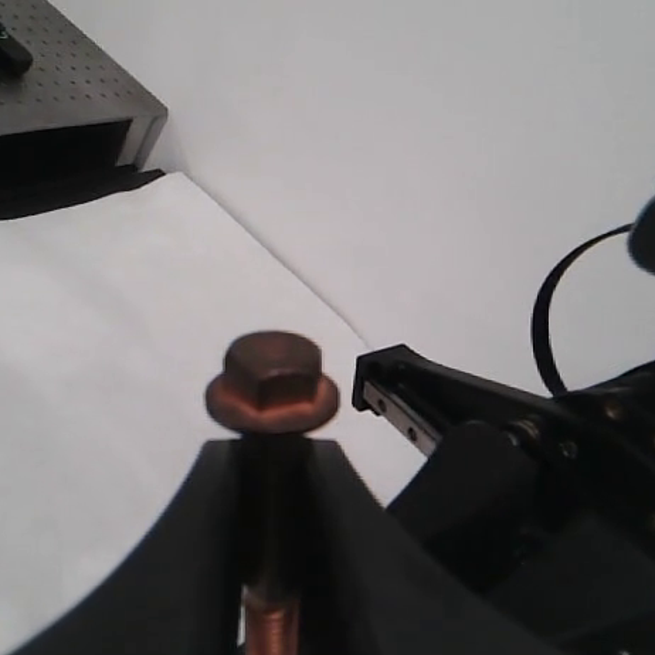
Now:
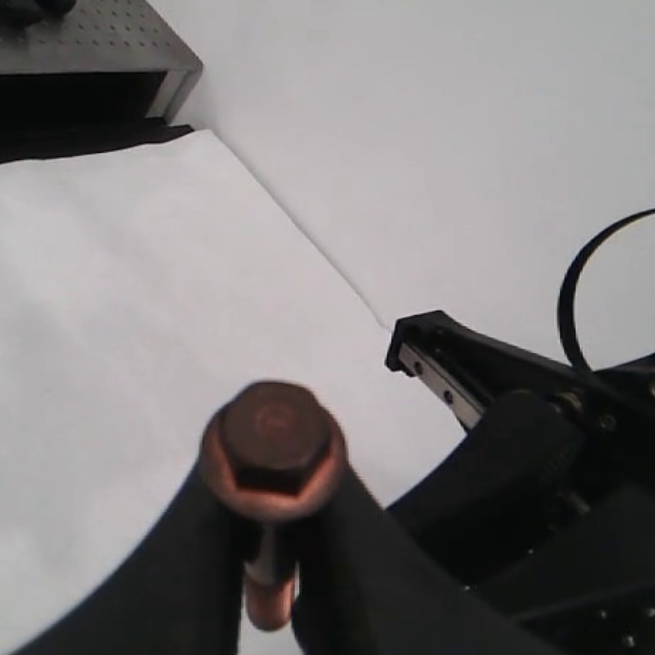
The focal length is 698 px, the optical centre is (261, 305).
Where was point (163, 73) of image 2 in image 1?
[128, 121]
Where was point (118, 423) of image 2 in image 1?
[103, 479]
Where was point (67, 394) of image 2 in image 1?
[48, 456]
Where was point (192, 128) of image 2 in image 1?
[162, 171]
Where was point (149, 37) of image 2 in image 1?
[110, 88]
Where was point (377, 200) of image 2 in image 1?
[351, 226]
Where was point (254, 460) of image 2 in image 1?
moved
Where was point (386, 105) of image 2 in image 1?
[349, 132]
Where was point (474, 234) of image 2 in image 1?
[449, 250]
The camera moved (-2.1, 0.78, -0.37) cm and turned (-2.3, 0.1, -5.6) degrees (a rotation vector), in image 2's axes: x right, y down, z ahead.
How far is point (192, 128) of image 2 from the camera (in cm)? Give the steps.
In image 1: (162, 171)
Lens distortion: small
Corrected for the turn = (162, 171) rotated by (2.3, -0.1, 5.6) degrees = (175, 133)
Shift in x = 175 - 192 = -17 px
Pixels from centre = 175 - 261 = -86 px
Depth = (focal length * move right - pixels from centre * move ahead) / shift = (698 * (-2.1) - (-86) * (-0.37)) / (-17) = (-1465.8 - 31.82) / (-17) = -1497.62 / (-17) = 88.1 cm
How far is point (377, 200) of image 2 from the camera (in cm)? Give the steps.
In image 1: (351, 226)
Lens distortion: small
Corrected for the turn = (351, 226) rotated by (2.3, -0.1, 5.6) degrees = (359, 207)
Shift in x = 359 - 377 = -18 px
Pixels from centre = 359 - 261 = 98 px
Depth = (focal length * move right - pixels from centre * move ahead) / shift = (698 * (-2.1) - 98 * (-0.37)) / (-18) = (-1465.8 - (-36.26)) / (-18) = -1429.54 / (-18) = 79.4 cm
